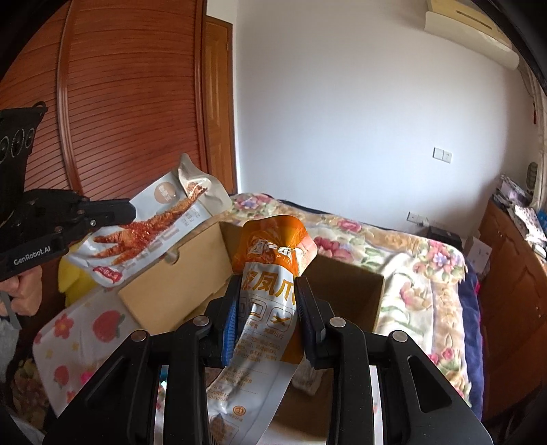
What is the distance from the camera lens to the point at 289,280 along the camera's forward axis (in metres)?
0.097

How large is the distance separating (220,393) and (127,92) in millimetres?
946

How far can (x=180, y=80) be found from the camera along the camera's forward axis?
0.760 metres

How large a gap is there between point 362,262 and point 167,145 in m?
1.019

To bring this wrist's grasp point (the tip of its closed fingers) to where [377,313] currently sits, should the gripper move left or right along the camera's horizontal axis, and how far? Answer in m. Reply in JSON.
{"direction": "right", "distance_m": 0.127}

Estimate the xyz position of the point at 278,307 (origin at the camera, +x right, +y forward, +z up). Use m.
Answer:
(0.005, 0.088, -0.035)

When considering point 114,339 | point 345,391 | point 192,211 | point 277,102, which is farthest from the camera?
point 277,102

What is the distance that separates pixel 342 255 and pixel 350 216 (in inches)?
43.25

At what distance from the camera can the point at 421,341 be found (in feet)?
1.571

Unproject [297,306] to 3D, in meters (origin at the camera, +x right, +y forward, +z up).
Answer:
(0.014, 0.092, -0.037)

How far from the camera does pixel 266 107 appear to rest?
1719mm

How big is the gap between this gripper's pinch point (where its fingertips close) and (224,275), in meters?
0.301

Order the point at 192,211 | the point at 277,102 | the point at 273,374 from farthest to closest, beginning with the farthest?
the point at 277,102 → the point at 192,211 → the point at 273,374

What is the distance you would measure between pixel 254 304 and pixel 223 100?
207.4cm

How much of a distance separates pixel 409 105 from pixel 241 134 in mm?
1591

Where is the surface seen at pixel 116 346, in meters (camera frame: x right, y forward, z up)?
(-0.269, 0.255, -0.212)

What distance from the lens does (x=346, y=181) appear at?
1.727 meters

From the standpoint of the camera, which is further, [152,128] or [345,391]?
[152,128]

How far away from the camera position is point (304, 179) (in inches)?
75.51

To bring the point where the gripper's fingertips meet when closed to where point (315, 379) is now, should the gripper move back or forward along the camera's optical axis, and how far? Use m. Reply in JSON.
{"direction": "forward", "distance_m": 0.104}

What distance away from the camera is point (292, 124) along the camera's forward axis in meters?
1.701

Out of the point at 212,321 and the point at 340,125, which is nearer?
the point at 212,321

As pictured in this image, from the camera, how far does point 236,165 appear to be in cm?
216.0

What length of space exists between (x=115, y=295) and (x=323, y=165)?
5.804ft

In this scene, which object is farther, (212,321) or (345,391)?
(212,321)

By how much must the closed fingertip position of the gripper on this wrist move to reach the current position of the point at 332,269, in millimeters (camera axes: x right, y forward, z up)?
(96, 172, -27)

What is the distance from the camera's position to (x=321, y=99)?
1.461m
